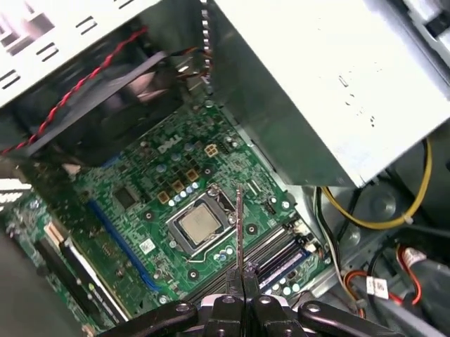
Suppose another picture is butted against this photo's right edge. Is the motherboard seen at (131, 234) nearer that shared border than the opposite edge?
Answer: No.
Would cropping away the left half of this picture keep the part of the motherboard seen at (131, 234) in view?
Answer: No.
